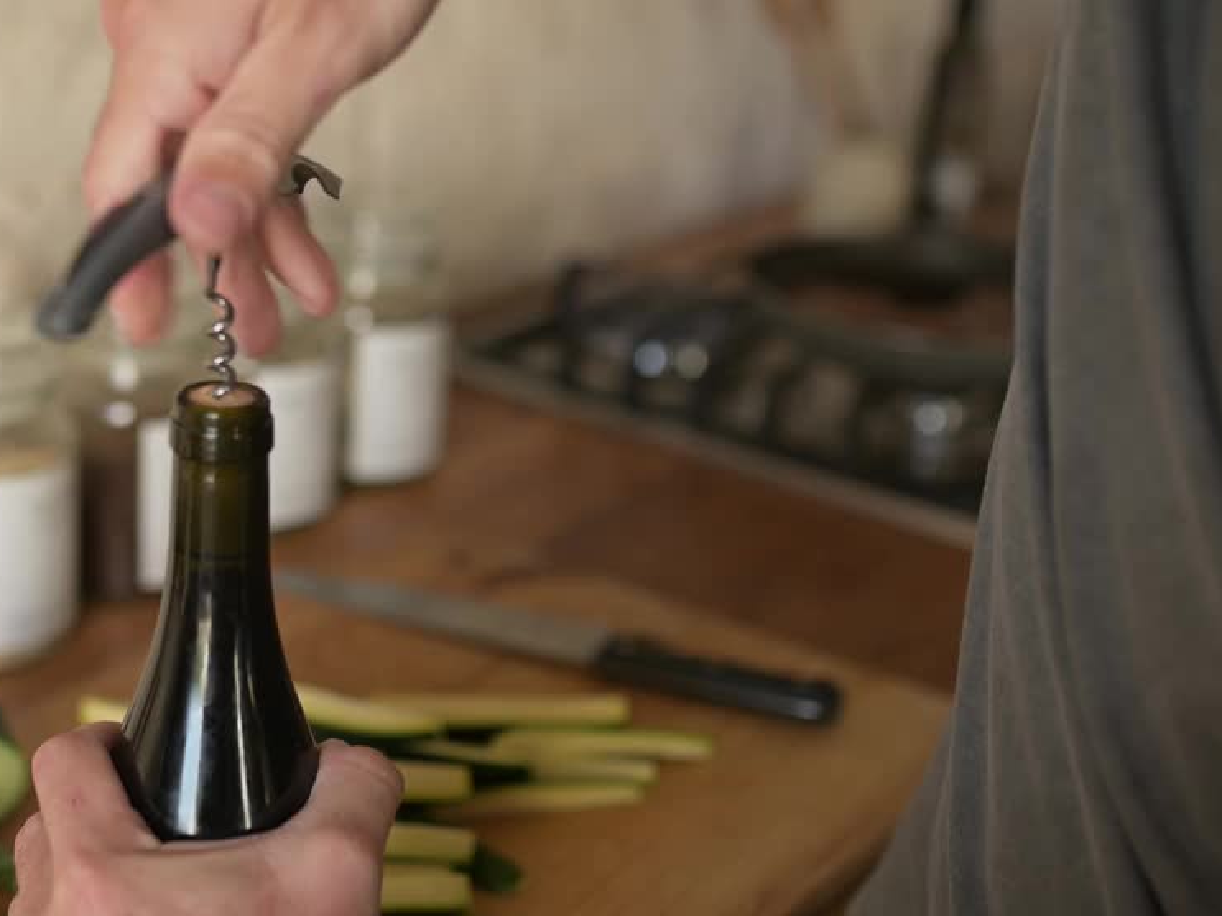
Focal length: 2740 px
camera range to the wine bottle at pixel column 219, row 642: 86.3 centimeters
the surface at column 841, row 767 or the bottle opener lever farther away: The surface at column 841, row 767
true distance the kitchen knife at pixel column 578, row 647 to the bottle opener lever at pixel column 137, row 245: 42.8 centimeters
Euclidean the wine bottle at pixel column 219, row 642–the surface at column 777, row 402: 71.9 centimeters
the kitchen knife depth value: 120.6 centimeters
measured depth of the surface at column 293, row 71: 88.0 centimeters
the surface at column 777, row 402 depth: 151.8 centimeters
